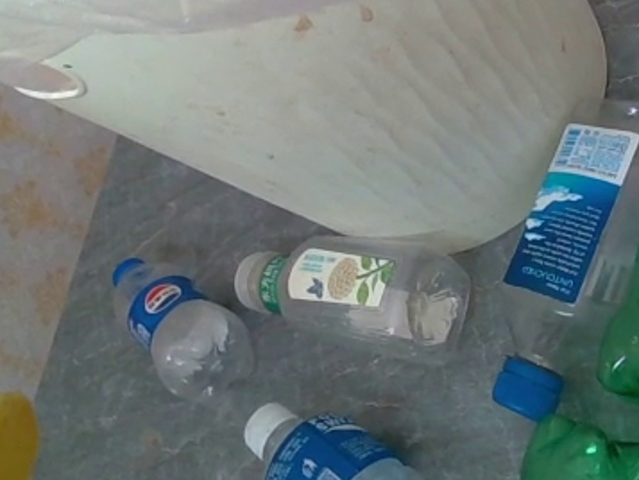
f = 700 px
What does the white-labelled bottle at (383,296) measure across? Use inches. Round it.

2

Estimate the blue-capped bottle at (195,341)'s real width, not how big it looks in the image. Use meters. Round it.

0.05

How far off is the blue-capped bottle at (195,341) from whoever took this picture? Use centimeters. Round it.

45

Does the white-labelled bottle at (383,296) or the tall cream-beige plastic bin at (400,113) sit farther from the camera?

white-labelled bottle

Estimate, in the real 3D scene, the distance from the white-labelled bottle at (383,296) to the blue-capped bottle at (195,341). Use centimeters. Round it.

15

